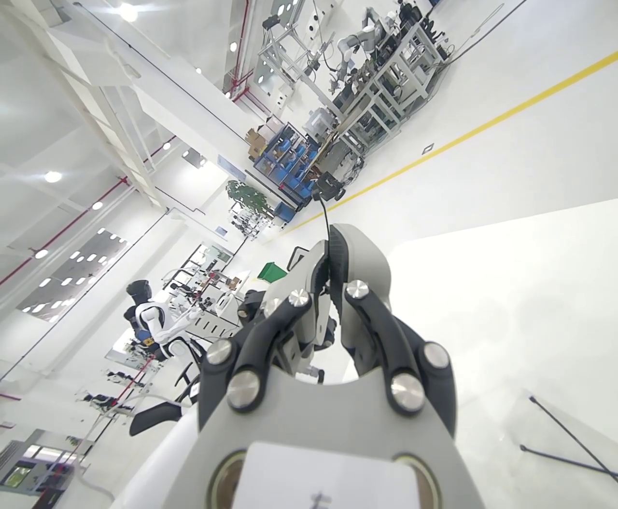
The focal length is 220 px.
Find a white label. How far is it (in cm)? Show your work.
Pixel: (328, 476)
Edge pixels: (240, 476), (416, 476)
Apparent size = 416 - 240 = 176 px
True size ≈ 3.6 cm
Distance = focal length × true size / apparent size = 220 × 3.6 / 176 = 4.5 cm
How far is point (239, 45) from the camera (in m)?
5.633
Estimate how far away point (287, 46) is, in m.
3.759
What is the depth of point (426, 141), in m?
2.484
